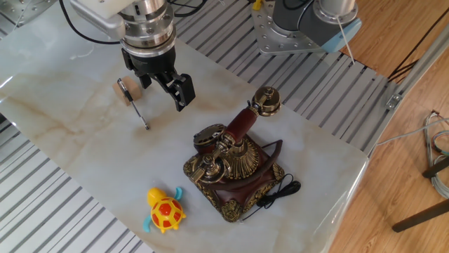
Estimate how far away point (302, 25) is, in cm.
91.7
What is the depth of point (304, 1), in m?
0.895
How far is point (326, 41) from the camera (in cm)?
87.7
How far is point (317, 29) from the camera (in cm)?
87.5
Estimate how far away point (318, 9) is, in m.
0.839
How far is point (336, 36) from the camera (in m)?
0.852
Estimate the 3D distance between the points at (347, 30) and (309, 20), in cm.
11.0
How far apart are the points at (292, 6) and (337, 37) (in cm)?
16.0
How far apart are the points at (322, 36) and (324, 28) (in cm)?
2.8
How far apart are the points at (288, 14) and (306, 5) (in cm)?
5.9
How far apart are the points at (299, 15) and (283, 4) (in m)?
0.063
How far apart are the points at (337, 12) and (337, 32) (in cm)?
6.2
